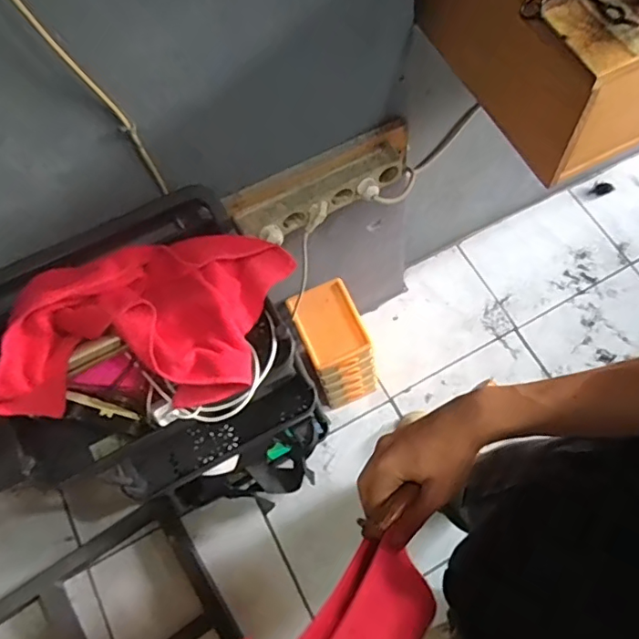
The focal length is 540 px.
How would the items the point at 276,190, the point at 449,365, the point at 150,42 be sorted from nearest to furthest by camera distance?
1. the point at 150,42
2. the point at 276,190
3. the point at 449,365

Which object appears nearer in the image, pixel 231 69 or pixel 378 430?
pixel 231 69

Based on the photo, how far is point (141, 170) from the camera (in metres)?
0.751

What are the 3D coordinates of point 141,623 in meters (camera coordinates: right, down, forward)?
(-0.376, 0.660, 1.186)

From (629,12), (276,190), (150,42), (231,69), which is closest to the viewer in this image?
(629,12)

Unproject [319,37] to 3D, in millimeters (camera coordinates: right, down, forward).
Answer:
(6, -371, 742)

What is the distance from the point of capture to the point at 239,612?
1.173m

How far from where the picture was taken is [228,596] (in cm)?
118.9

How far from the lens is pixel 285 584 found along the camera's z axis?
118.4 centimetres

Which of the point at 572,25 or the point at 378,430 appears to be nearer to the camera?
the point at 572,25

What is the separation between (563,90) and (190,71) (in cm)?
44.7

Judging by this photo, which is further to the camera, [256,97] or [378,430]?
[378,430]

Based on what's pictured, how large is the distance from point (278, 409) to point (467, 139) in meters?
0.680

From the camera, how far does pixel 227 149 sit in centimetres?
81.6

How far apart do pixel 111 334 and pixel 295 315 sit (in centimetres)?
47.9

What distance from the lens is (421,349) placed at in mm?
1382

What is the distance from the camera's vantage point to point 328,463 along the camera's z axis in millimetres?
1274

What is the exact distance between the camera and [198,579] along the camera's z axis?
47.69 inches

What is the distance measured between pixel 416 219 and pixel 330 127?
538mm

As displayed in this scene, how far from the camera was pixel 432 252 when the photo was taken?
56.96 inches

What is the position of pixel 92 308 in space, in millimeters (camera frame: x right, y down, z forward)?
(-271, -11, 703)

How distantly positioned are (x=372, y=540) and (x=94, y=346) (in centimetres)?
47.2

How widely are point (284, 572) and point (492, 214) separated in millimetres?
998
